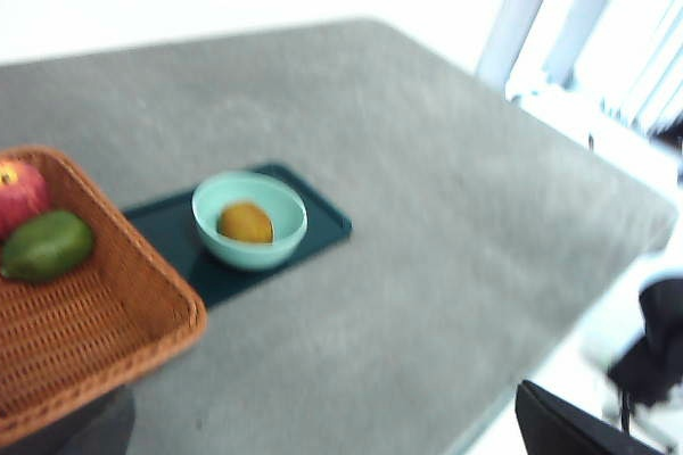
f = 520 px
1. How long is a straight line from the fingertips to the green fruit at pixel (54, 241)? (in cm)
Estimated at 41.5 cm.
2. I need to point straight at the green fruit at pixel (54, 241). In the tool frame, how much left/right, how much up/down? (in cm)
Move 24.1 cm left and 6.2 cm down.
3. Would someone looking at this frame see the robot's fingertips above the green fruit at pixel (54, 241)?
No.
